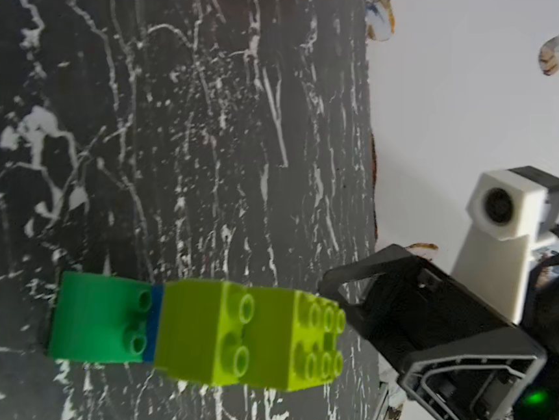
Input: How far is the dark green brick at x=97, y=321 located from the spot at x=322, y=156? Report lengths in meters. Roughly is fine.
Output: 0.33
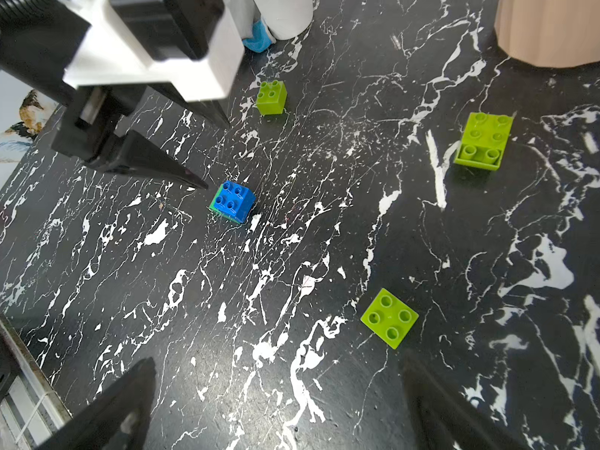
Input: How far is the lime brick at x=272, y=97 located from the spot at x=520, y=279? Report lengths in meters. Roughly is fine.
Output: 0.30
